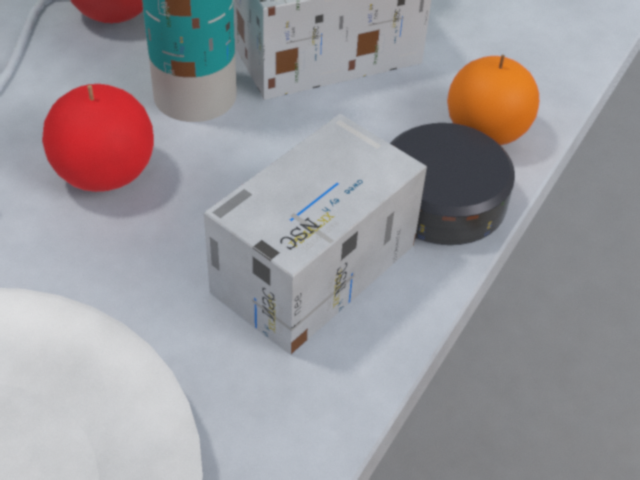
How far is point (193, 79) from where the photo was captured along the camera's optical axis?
66.2 cm

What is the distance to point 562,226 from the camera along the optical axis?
180.9 centimetres

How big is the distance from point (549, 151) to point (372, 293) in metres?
0.183

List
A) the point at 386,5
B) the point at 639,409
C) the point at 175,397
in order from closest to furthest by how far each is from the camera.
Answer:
the point at 175,397 < the point at 386,5 < the point at 639,409

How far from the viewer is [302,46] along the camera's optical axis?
2.249 feet

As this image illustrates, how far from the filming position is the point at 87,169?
0.602 m

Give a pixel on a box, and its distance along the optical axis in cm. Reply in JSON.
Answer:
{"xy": [313, 230], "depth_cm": 53.0}

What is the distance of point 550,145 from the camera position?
68.8 centimetres

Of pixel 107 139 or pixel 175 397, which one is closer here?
pixel 175 397

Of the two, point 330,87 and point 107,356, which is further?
point 330,87

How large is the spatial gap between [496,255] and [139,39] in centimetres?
32.7

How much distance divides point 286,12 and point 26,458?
0.333 m

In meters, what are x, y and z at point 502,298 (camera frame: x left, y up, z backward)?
(-0.315, -0.101, -1.691)

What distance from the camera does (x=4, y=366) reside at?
1.775ft

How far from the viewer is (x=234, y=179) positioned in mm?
654

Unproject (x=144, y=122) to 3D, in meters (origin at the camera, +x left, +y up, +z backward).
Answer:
(0.111, 0.074, -0.617)

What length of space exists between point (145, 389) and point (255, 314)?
78 mm

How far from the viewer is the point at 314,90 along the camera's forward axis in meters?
0.718
